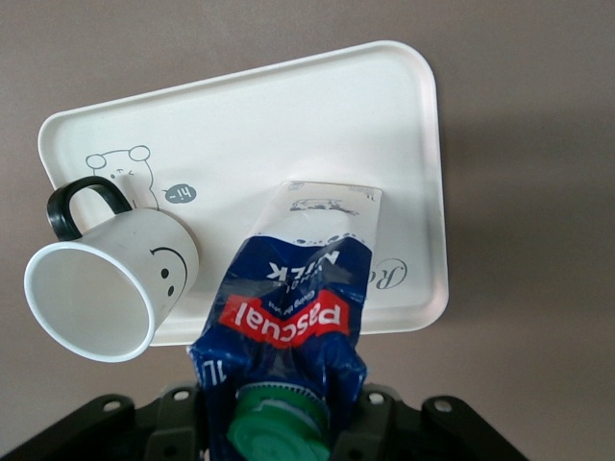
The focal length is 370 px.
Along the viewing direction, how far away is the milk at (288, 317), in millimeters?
134 mm
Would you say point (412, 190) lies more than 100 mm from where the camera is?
Yes
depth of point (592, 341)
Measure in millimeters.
298 mm
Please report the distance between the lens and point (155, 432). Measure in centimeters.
9.6 cm
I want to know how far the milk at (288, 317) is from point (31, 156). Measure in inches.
11.8 in
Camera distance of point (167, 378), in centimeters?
38.8 cm
